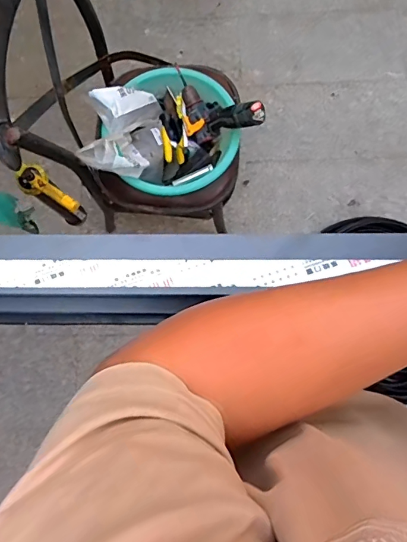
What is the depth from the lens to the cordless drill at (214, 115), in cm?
104.1
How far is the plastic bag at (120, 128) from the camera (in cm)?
103.9
